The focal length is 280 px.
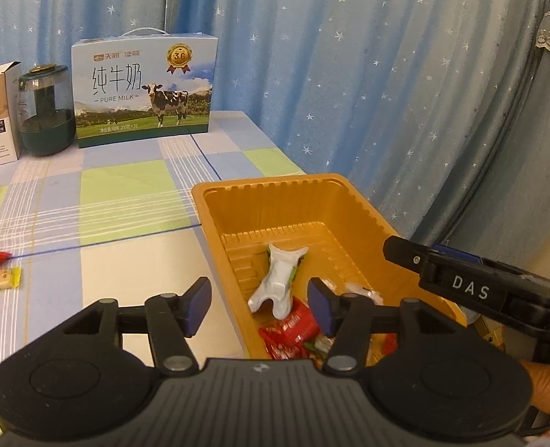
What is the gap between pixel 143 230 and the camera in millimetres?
323

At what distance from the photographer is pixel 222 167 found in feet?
1.53

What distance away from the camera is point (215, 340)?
244 mm

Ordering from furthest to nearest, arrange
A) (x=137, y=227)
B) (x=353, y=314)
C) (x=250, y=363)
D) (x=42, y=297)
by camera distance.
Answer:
1. (x=137, y=227)
2. (x=42, y=297)
3. (x=353, y=314)
4. (x=250, y=363)

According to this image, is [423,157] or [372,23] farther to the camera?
[423,157]

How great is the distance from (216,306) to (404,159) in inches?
36.86

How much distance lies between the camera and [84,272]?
25.6cm

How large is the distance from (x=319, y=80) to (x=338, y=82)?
0.06m

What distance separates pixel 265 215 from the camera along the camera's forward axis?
14.13 inches

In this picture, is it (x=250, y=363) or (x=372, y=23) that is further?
(x=372, y=23)

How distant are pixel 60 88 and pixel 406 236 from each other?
4.101 ft

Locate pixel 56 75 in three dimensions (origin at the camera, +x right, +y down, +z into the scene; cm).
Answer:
(-38.2, -26.0, 32.8)

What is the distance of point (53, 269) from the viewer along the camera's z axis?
244 mm

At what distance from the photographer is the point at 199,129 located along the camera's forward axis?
54.1 cm

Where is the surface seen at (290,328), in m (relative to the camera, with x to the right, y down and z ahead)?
(0.015, 0.093, 0.238)

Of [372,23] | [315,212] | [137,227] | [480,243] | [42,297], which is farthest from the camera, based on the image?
[480,243]

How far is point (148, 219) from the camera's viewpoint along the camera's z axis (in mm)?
338

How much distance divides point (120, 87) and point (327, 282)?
0.46m

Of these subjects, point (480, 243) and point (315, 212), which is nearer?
point (315, 212)

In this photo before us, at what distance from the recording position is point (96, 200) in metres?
0.34

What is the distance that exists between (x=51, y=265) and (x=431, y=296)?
1.392ft

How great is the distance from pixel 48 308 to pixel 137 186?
0.23 metres

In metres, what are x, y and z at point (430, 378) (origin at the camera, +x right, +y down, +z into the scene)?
(0.037, 0.036, 0.051)
